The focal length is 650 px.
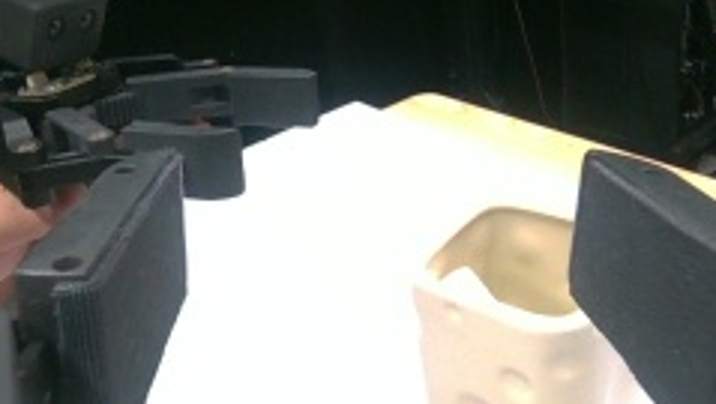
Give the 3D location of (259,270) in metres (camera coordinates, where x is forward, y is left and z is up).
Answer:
(0.488, 0.074, -0.051)

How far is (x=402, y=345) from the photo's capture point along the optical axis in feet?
1.316

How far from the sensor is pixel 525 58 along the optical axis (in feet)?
5.449

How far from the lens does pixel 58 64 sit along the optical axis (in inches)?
10.28

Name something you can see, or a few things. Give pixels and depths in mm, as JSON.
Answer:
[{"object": "cup", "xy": [528, 378], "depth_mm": 257}]

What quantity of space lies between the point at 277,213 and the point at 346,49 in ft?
2.656

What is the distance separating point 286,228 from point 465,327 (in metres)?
0.290

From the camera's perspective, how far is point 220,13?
1.100m

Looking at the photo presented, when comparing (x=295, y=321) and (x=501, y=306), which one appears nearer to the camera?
(x=501, y=306)

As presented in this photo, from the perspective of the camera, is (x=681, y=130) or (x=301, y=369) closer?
(x=301, y=369)

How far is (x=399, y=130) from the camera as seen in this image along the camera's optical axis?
681 millimetres

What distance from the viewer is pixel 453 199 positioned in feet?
1.790

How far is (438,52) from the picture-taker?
147.6cm

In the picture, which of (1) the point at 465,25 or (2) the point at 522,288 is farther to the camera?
(1) the point at 465,25

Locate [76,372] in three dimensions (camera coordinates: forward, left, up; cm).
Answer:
(7.2, 3.1, -1.9)

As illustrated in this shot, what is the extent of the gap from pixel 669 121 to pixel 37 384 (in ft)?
6.176

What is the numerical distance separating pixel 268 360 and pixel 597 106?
160.0 cm

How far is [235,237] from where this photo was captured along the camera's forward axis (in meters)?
0.534
